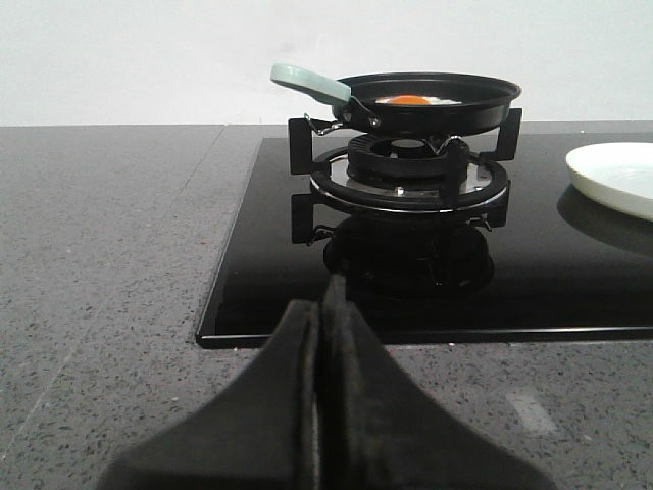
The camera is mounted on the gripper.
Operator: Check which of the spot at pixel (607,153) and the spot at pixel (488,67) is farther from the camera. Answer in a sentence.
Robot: The farther one is the spot at pixel (488,67).
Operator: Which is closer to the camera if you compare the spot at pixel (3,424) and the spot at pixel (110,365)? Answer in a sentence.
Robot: The nearer one is the spot at pixel (3,424).
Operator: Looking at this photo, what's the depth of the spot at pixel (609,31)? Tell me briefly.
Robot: 27.0 in, roughly.
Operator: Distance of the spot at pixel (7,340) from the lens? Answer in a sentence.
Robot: The depth is 10.0 in.
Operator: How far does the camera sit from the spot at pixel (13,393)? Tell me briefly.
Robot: Close to 8.6 in.
